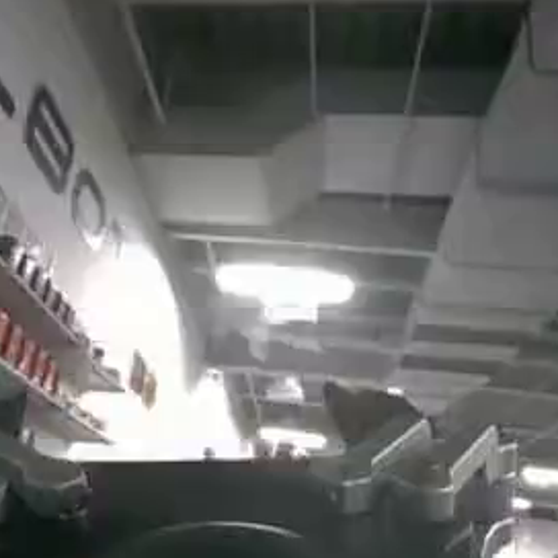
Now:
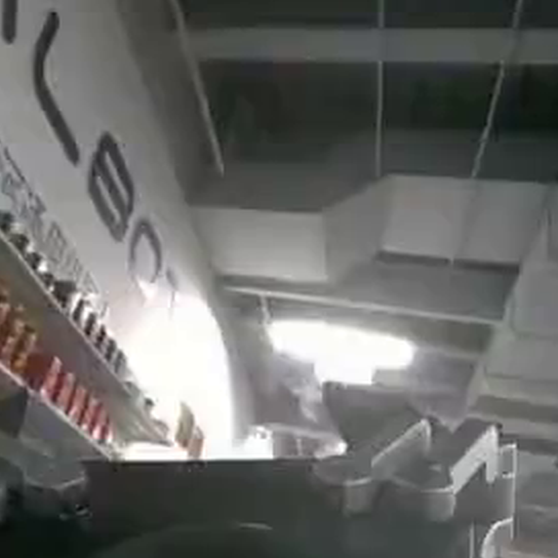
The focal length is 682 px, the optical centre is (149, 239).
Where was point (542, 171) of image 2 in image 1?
[469, 104]
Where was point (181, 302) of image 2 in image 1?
[127, 251]
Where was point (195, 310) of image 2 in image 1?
[142, 259]
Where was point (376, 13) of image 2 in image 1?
out of view
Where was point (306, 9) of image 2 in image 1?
out of view
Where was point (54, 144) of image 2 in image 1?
out of view
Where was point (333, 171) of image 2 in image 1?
[270, 113]
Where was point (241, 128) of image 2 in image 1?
[177, 74]
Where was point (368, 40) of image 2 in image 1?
out of view
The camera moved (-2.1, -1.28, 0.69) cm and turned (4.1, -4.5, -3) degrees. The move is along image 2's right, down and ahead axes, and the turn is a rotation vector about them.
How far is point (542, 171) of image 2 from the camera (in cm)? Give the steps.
Match in image 1: (469, 104)
Lens distortion: small
With the camera's turn undone = (469, 104) rotated by (-4.1, 4.5, 3) degrees = (539, 168)
Disparity in x = 539 − 542 = -3 px, too small to triangulate
Depth by eye ≈ 459.6 cm
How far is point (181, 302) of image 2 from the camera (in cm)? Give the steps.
Match in image 1: (127, 251)
Lens distortion: small
With the camera's turn undone = (127, 251) rotated by (-4.1, 4.5, 3) degrees = (179, 300)
Disparity in x = 179 − 181 = -2 px, too small to triangulate
Depth by eye ≈ 521.6 cm
